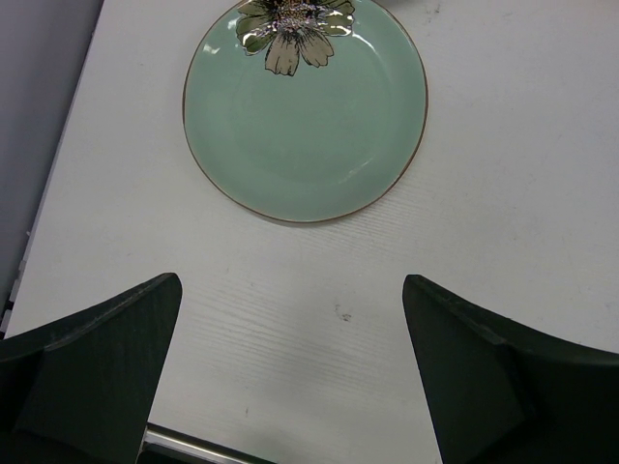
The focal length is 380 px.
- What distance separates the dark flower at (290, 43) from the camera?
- 31.8 cm
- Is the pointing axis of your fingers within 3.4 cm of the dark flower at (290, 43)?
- yep
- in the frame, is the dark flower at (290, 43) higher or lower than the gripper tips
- higher
